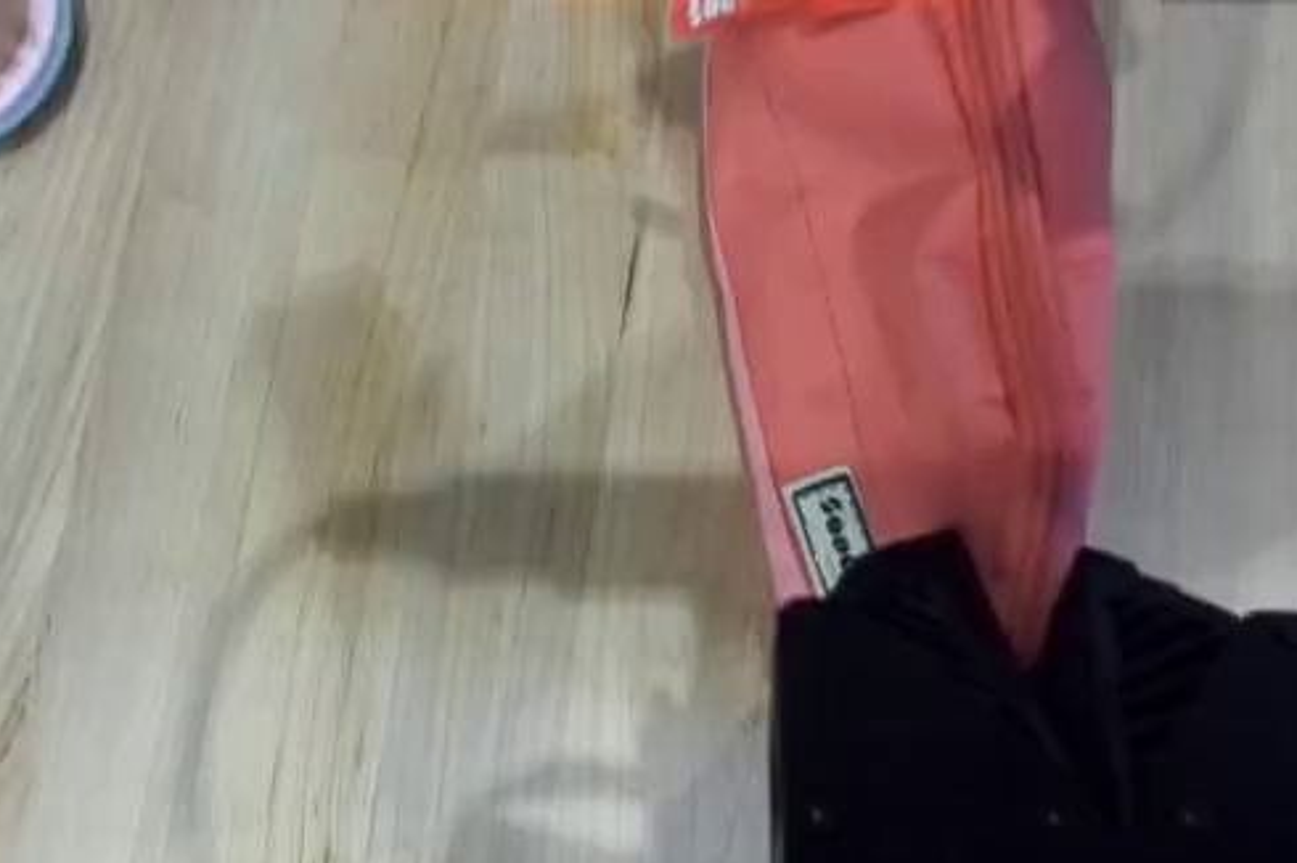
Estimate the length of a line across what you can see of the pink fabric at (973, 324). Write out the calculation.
True size ≈ 8.0 cm
Endpoints: (726, 324), (1110, 324)
Apparent size = 1110 - 726 = 384 px
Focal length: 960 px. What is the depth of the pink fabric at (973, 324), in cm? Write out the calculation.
Depth = focal length × true size / apparent size = 960 × 8.0 / 384 = 20.0 cm
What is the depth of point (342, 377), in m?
0.264
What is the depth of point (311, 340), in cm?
26.5
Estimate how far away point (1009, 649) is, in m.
0.163
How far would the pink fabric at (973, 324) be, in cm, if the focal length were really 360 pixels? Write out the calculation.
Depth = focal length × true size / apparent size = 360 × 8.0 / 384 = 7.5 cm
